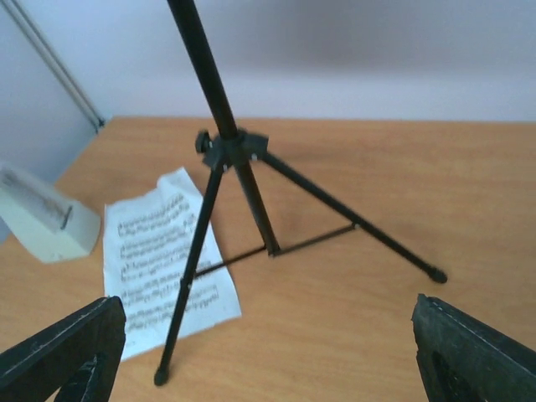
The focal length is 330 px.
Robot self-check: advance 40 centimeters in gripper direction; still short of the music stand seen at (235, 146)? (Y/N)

N

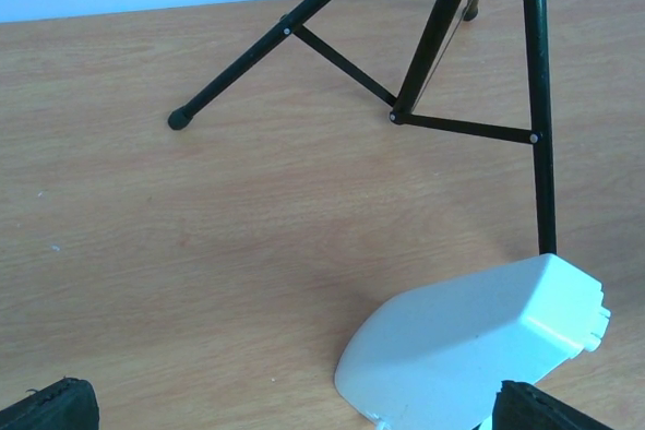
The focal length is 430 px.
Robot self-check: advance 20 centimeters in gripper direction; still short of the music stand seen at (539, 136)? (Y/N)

Y

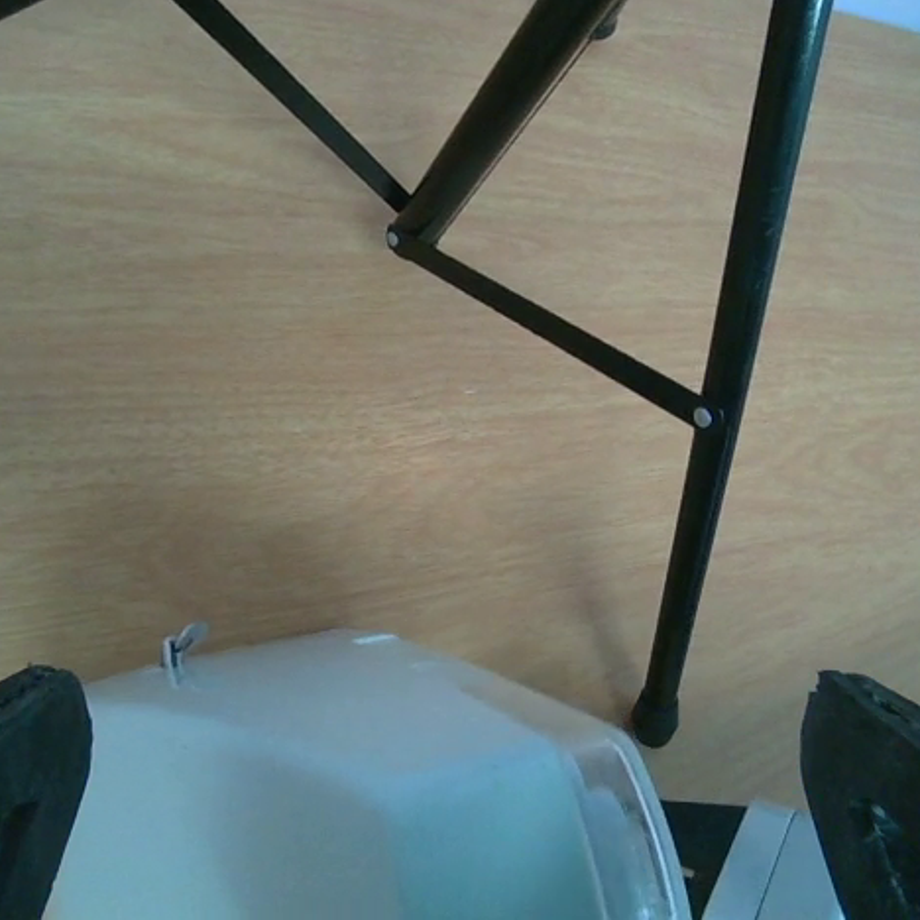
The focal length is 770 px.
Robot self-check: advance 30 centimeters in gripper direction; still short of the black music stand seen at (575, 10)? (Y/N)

N

